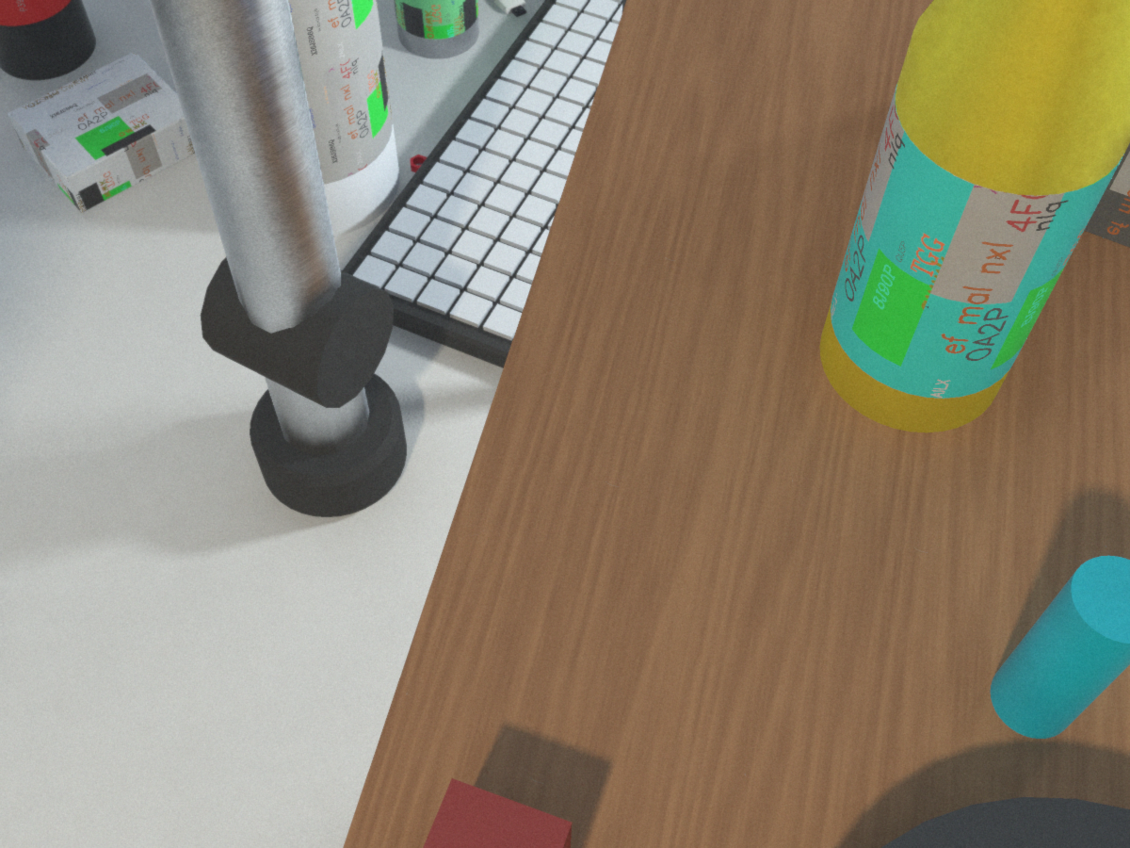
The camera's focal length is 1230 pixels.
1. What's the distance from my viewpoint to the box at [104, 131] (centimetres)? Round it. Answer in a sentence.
The box at [104, 131] lies at roughly 68 centimeters from the camera.
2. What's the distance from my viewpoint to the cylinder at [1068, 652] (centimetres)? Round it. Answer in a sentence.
The cylinder at [1068, 652] lies at roughly 23 centimeters from the camera.
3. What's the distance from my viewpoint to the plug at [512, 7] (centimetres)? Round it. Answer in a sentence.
The plug at [512, 7] lies at roughly 78 centimeters from the camera.
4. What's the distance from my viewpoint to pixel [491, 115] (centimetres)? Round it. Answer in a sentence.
Pixel [491, 115] lies at roughly 71 centimeters from the camera.
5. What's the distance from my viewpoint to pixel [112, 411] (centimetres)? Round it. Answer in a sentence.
Pixel [112, 411] lies at roughly 61 centimeters from the camera.
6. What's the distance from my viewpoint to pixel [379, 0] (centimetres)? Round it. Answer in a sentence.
Pixel [379, 0] lies at roughly 79 centimeters from the camera.
